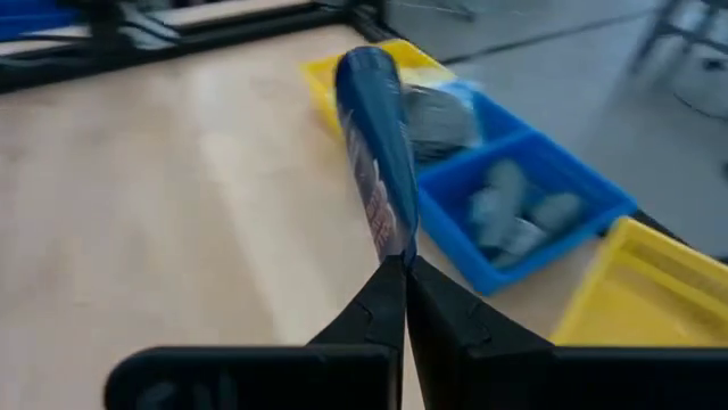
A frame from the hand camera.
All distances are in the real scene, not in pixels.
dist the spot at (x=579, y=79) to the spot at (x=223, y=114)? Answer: About 2.405 meters
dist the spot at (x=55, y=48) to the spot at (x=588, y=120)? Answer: About 2.177 meters
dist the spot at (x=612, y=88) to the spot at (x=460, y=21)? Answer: About 1.180 meters
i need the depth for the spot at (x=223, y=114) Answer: About 0.463 meters
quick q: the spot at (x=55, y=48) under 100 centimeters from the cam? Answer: Yes
